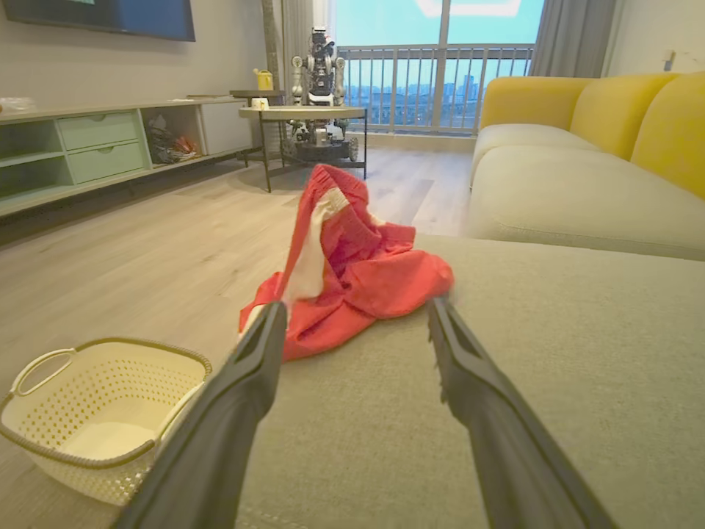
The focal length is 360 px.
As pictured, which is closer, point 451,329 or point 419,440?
point 451,329

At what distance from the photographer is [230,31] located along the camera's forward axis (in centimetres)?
305.6

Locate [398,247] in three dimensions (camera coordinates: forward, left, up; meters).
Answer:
(0.385, -0.049, 0.017)

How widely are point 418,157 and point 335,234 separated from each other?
3.31 meters

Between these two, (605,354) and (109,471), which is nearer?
(605,354)

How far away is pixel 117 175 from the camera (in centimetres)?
189.3

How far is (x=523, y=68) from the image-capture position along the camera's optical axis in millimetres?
3551

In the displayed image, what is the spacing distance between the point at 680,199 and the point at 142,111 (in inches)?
106.44

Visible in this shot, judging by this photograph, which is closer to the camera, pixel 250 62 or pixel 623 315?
pixel 623 315

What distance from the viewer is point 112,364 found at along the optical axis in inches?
27.18

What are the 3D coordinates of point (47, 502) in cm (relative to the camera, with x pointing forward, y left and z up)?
(54.3, 49.8, -38.8)

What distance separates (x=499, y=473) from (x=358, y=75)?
4601 mm

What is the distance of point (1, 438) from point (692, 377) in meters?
1.05

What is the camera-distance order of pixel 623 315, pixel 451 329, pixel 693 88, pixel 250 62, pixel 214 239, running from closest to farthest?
1. pixel 451 329
2. pixel 623 315
3. pixel 693 88
4. pixel 214 239
5. pixel 250 62

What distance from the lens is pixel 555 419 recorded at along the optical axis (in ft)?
0.81

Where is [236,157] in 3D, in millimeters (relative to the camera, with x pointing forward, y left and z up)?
(3230, 1026, 949)

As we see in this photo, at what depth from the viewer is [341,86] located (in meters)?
3.04

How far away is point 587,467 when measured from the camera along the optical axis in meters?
0.22

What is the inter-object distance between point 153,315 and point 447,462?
3.370ft

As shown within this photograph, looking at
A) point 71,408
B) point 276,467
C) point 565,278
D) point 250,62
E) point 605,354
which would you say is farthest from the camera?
point 250,62

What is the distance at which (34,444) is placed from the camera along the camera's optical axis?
0.46 m

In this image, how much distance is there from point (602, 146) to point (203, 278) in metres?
1.99

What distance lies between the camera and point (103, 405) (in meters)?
0.70
